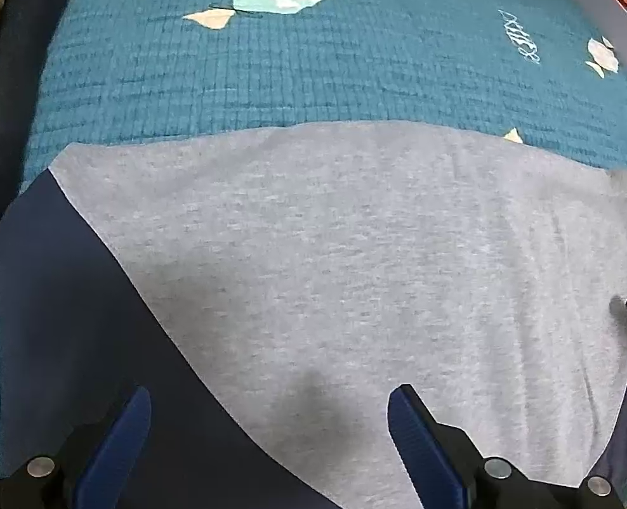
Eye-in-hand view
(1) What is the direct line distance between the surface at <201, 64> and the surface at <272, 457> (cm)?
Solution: Roughly 25.4 cm.
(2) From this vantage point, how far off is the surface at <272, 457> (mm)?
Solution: Roughly 166 mm.
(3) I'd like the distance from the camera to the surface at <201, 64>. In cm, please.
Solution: Roughly 24.7 cm.
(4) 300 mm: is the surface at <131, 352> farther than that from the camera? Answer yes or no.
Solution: No.
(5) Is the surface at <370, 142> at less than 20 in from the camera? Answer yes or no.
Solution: Yes.
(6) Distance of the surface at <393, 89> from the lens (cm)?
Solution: Roughly 27.5 cm.
